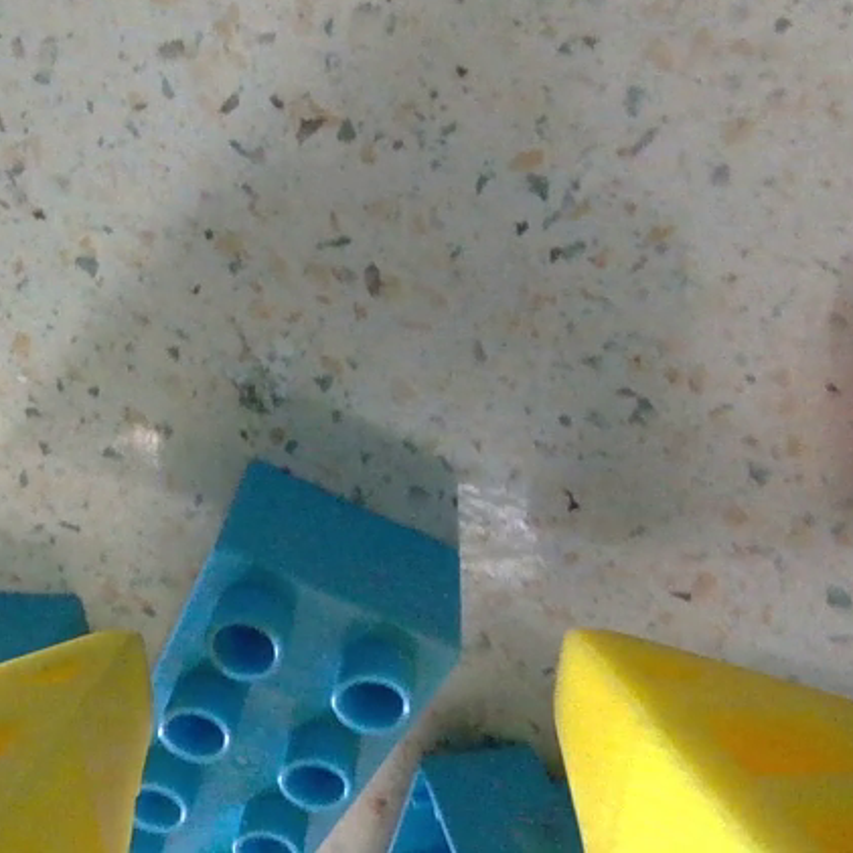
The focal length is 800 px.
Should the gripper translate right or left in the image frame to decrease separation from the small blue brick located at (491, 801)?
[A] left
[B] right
B
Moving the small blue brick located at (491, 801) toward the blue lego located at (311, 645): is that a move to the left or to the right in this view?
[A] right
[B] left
B
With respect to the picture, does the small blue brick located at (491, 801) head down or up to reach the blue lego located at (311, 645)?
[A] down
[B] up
B
